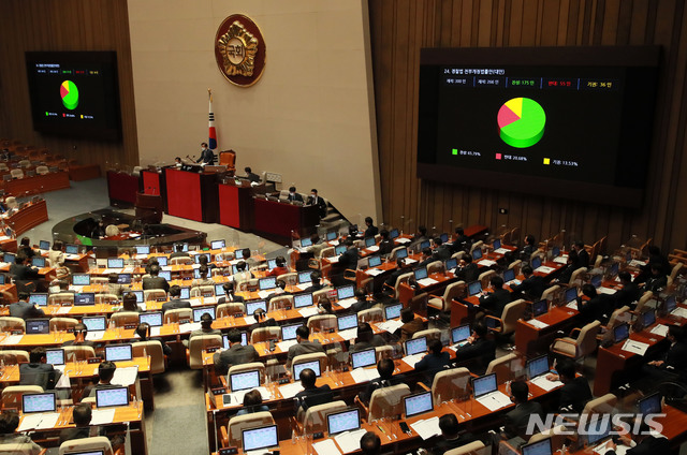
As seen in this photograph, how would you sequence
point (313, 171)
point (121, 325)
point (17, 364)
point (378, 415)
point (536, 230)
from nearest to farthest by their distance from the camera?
1. point (378, 415)
2. point (17, 364)
3. point (121, 325)
4. point (536, 230)
5. point (313, 171)

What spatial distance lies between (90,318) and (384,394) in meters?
4.90

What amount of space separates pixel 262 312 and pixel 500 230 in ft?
23.4

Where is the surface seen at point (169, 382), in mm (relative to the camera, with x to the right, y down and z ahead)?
(-2567, 2283, 9320)

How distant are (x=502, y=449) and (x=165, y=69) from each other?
17807 mm

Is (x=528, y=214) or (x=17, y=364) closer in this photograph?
(x=17, y=364)

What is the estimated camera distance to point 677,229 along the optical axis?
1248 centimetres

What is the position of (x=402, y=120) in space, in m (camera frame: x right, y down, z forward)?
(1.49, -2.73, 16.17)

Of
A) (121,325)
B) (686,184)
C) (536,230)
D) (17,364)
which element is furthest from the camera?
(536,230)

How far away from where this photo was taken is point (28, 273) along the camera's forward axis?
39.9 ft

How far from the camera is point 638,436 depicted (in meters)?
6.38

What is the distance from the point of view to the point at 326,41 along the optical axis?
659 inches

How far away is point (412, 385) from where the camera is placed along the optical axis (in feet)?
24.4

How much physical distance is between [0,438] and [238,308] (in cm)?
423

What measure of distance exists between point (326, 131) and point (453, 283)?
8.04m

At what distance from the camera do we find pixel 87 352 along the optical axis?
820 cm

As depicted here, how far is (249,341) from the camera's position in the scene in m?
9.04

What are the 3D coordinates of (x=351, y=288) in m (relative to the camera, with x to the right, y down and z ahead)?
(0.13, 1.01, 10.59)

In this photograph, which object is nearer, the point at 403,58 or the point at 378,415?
the point at 378,415

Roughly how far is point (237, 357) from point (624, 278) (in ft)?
20.8

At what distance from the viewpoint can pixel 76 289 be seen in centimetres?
1179

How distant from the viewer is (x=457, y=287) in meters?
10.6

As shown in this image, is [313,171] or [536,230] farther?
[313,171]
